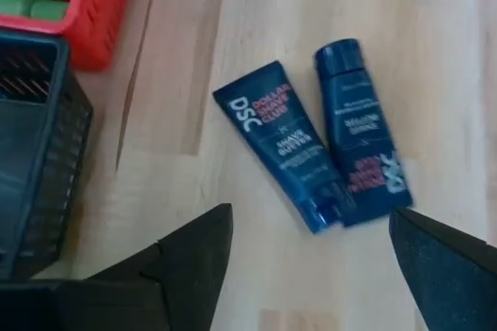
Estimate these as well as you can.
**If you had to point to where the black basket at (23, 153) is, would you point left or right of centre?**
left

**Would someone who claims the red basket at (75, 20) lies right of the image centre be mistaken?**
yes

